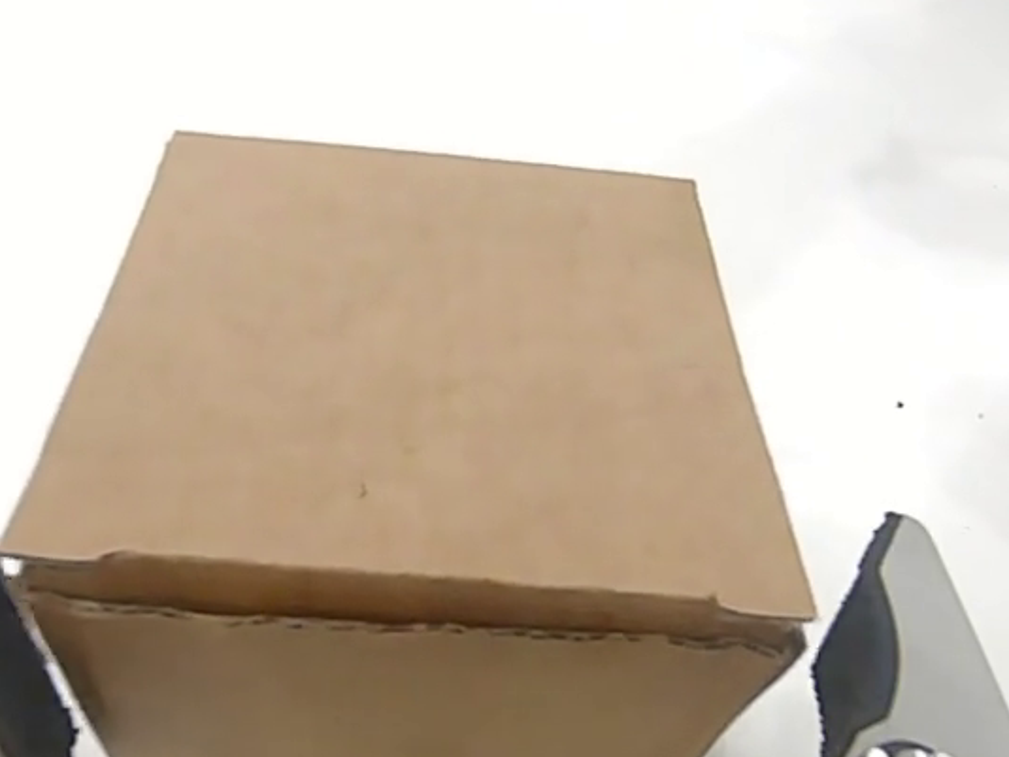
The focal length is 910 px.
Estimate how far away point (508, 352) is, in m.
0.111
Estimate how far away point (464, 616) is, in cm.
9.5
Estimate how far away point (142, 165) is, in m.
0.263
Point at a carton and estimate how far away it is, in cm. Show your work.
Pixel: (406, 491)
Edges: (32, 469), (792, 530)
Apparent span = sqrt((792 - 32)^2 + (530 - 469)^2) = 762 px
True span ≈ 8.1 cm
Depth = focal length * true span / apparent span = 910 * 8.1 / 762 = 9.7 cm
